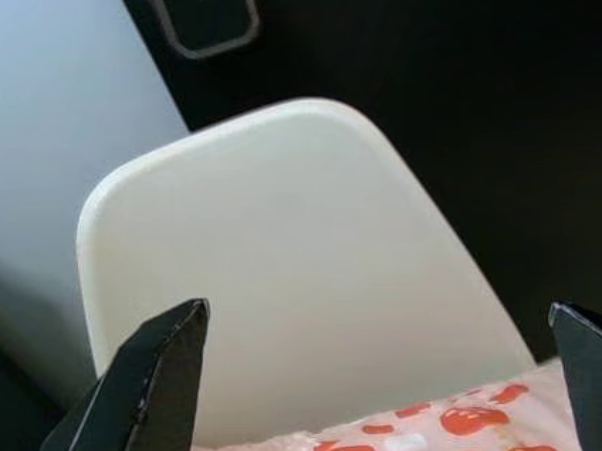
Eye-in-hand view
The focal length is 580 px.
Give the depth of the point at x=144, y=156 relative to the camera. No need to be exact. 40 centimetres
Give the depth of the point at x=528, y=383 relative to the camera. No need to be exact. 38 centimetres
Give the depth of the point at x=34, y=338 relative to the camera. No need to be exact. 89 centimetres
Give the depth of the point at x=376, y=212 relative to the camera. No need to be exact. 40 centimetres
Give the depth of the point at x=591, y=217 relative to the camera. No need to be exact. 82 centimetres
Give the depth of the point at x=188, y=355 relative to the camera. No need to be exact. 10 centimetres
